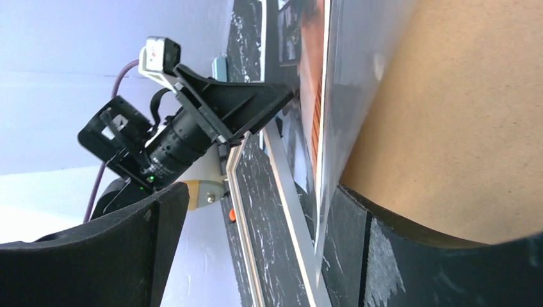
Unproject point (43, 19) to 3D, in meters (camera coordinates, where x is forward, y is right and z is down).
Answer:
(0.550, -0.457, -0.274)

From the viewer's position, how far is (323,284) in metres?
0.332

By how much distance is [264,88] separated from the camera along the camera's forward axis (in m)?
0.299

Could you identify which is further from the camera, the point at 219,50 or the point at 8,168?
the point at 8,168

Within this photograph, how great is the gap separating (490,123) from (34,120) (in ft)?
3.256

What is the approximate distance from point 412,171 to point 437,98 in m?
0.051

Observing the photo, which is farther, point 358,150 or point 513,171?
point 358,150

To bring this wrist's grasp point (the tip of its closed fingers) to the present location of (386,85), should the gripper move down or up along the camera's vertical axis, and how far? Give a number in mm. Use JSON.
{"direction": "up", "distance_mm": 70}

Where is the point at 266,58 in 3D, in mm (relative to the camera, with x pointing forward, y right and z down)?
(432, -8, -152)

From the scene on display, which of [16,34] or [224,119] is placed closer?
[224,119]

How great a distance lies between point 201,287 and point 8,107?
2.363 ft

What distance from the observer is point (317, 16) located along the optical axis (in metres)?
0.270

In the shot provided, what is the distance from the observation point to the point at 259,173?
530 millimetres

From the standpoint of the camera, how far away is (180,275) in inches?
34.07

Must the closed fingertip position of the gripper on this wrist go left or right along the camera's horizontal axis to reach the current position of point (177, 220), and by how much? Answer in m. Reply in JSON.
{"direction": "left", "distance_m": 0.037}

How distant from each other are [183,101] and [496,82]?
0.268 m

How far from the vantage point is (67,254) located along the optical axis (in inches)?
2.36

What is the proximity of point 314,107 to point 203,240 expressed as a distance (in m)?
0.772

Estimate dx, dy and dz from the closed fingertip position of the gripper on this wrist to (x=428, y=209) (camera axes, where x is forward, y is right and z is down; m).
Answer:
(0.033, 0.111, 0.018)

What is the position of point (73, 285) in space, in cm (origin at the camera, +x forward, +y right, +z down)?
(6.2, -4.5, 2.9)

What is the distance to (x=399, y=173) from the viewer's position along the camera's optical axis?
20.2 centimetres

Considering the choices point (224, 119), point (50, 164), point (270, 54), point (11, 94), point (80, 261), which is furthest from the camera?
point (50, 164)

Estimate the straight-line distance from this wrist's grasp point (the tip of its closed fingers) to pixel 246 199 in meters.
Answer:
0.510

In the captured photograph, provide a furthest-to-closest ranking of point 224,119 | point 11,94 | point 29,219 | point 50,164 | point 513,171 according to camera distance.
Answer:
point 50,164 > point 29,219 > point 11,94 > point 224,119 > point 513,171

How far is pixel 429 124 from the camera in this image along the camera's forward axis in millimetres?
174

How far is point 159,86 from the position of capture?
30.25 inches

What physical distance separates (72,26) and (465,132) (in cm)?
72.2
